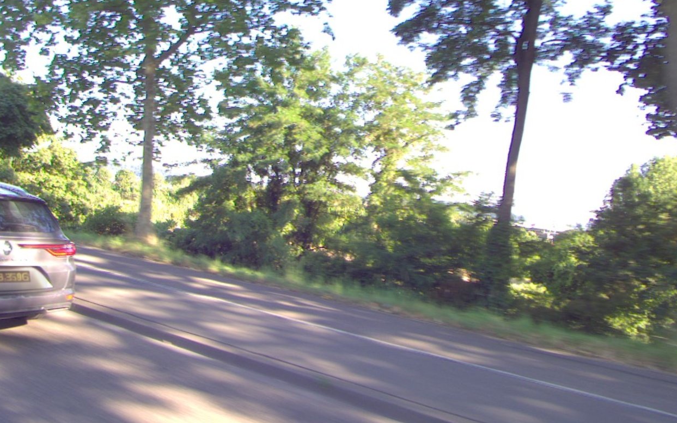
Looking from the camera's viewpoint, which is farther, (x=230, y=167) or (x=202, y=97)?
(x=230, y=167)

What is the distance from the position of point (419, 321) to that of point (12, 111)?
16967mm

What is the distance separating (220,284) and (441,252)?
8.62m

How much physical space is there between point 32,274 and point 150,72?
27.9ft

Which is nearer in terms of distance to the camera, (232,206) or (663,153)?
(232,206)

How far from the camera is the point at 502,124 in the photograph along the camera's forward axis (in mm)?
16415

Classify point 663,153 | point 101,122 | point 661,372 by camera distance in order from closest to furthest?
point 661,372, point 101,122, point 663,153

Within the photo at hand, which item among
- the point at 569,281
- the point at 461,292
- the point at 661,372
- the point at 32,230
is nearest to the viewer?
the point at 32,230

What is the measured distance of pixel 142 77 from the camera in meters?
12.9

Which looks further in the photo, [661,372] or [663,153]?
[663,153]

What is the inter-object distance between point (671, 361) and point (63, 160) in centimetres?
3252

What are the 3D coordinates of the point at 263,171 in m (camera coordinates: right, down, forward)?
(-4.58, -2.37, 32.73)

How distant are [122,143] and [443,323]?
10108mm

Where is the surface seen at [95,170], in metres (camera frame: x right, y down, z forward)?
(-6.60, -1.07, 14.40)

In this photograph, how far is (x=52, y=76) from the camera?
1367cm

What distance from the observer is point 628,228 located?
50.7 ft

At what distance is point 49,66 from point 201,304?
853 cm

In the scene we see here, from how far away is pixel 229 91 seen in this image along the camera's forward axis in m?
10.1

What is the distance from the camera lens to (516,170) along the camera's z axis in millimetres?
14403

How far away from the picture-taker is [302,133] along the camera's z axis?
2704 centimetres

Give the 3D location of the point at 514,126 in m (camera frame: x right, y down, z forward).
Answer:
(4.61, -2.15, 14.33)

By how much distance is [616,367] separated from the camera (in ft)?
20.3

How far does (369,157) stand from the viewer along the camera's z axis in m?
28.4
